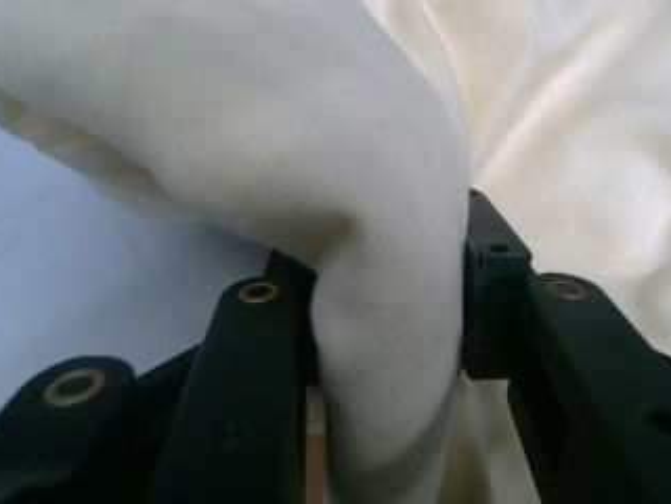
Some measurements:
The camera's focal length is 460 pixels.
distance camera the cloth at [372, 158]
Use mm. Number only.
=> 71
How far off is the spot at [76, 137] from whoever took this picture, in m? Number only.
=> 0.08
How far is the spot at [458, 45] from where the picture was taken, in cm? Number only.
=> 13
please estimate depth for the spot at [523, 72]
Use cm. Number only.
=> 13
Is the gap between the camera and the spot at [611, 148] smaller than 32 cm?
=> Yes.
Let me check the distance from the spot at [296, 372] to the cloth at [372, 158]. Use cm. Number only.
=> 3
